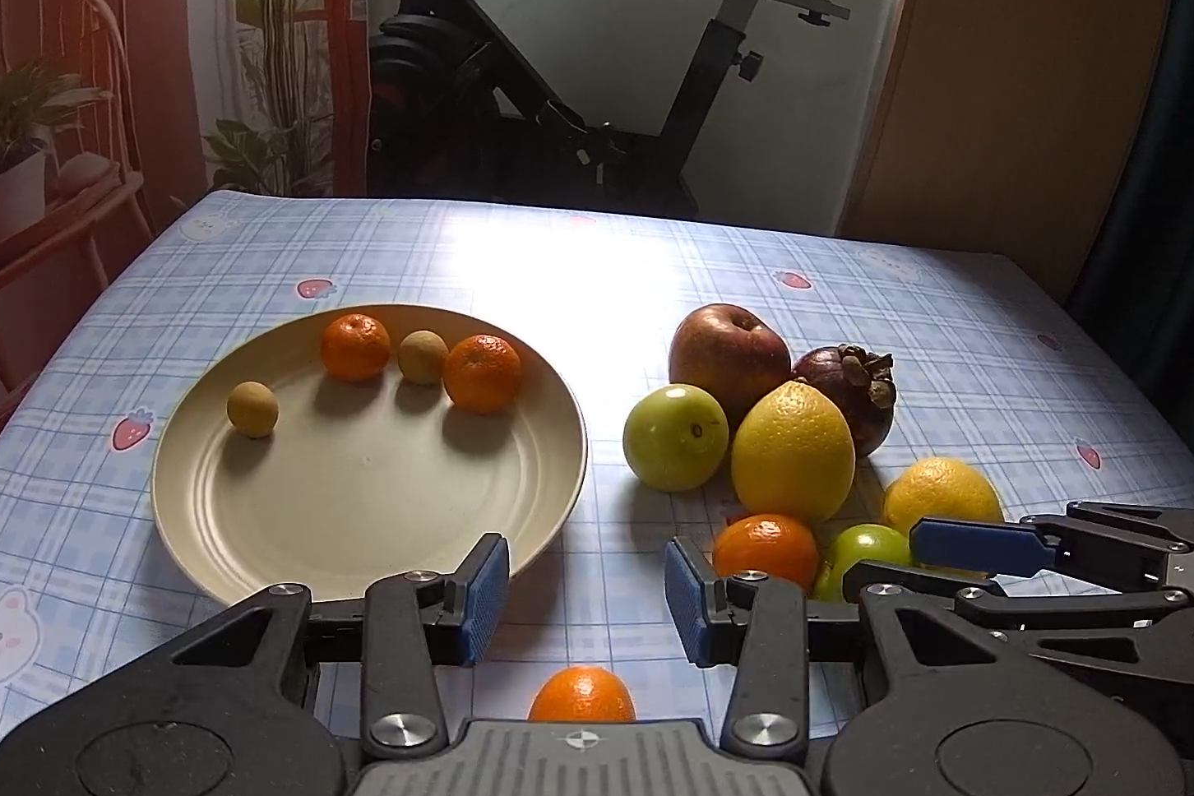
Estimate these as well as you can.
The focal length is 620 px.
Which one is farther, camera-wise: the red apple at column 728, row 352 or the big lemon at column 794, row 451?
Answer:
The red apple.
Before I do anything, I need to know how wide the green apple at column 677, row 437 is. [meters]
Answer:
~0.046 m.
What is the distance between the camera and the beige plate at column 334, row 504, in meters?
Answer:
~0.247 m.
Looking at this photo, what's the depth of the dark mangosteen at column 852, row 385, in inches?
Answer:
~10.9 in.
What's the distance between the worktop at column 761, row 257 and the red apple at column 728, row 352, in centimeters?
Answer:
~23.5 cm.
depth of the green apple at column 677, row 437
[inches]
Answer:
~10.1 in.
